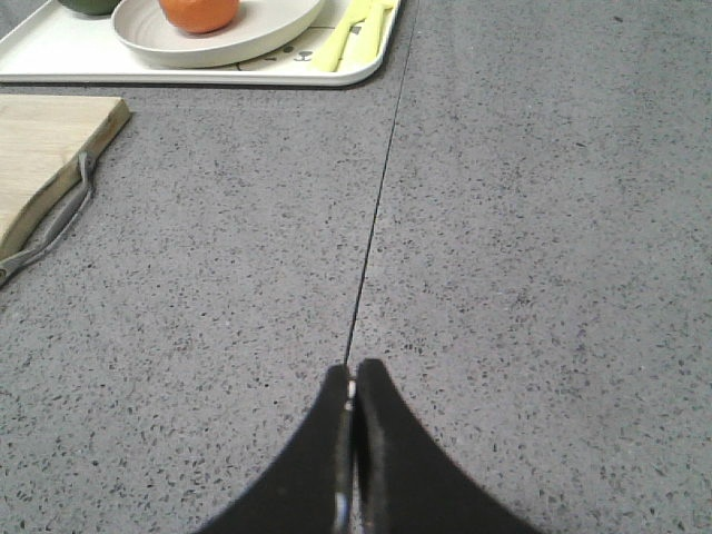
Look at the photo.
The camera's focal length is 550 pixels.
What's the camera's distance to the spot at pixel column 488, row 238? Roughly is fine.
12 inches
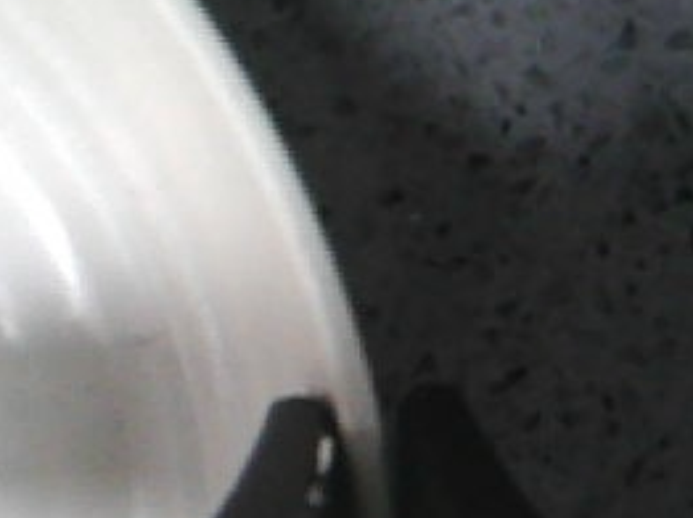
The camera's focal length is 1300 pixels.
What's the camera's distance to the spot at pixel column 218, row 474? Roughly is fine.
5 inches
